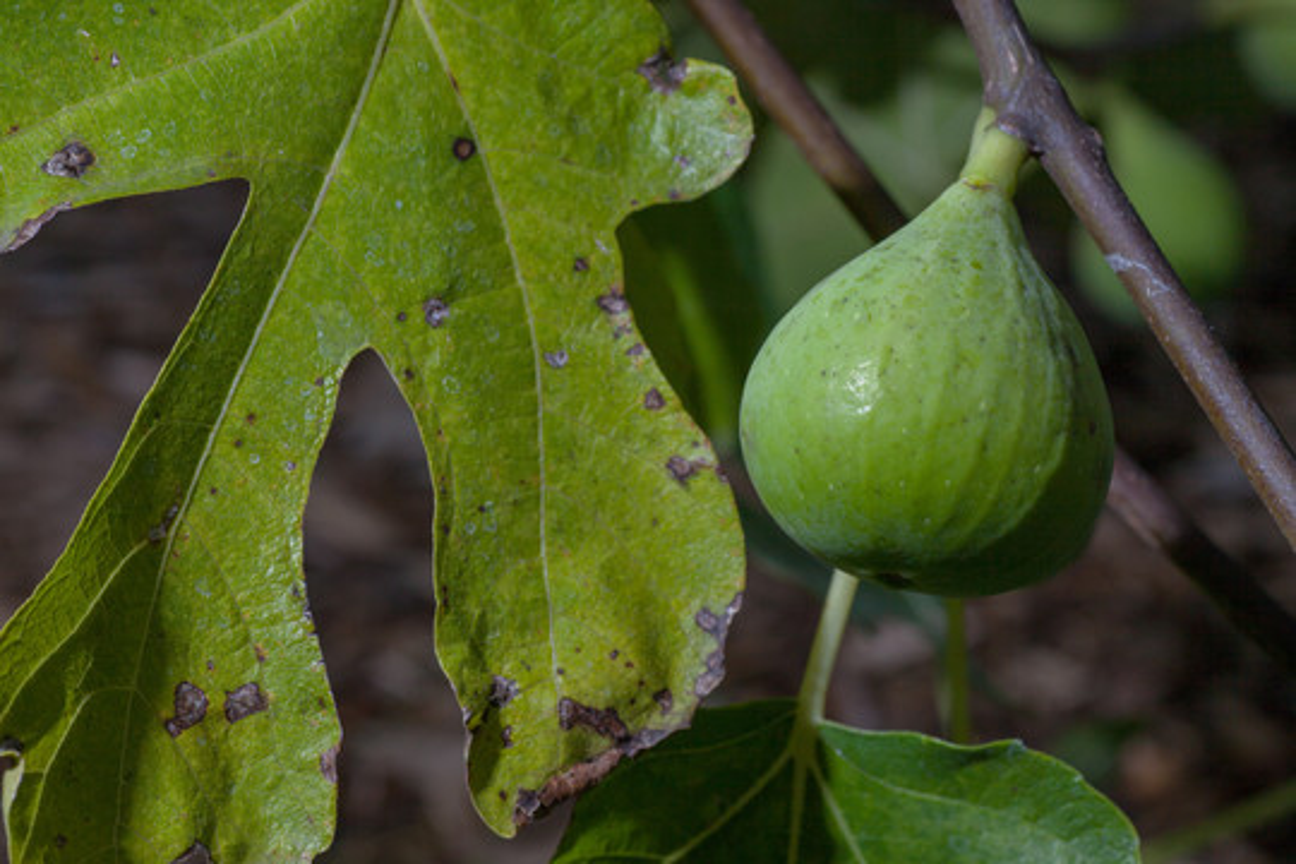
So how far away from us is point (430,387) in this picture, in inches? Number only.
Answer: 9.9
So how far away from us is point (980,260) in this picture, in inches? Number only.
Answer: 9.1
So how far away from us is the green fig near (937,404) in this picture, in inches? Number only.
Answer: 8.7
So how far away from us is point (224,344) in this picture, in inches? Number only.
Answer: 9.7
